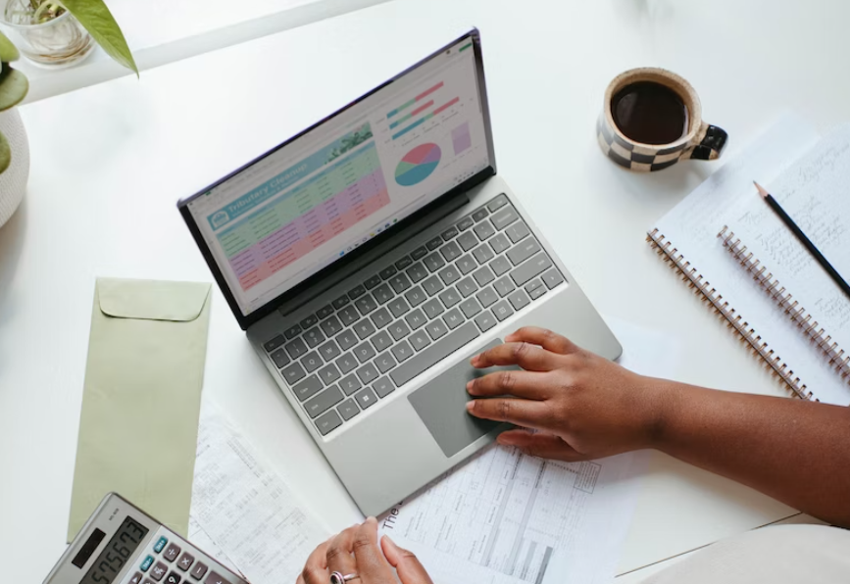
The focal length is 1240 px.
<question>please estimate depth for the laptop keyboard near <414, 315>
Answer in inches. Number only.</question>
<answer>44.0</answer>
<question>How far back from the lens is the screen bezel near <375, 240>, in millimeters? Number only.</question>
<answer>1122</answer>
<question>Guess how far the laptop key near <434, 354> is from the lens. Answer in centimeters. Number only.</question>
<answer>110.9</answer>
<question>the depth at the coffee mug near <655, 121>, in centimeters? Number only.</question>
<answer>116.8</answer>
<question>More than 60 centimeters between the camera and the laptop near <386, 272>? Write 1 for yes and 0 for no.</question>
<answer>1</answer>
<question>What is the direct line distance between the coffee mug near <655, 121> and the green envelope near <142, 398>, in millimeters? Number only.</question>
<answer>537</answer>
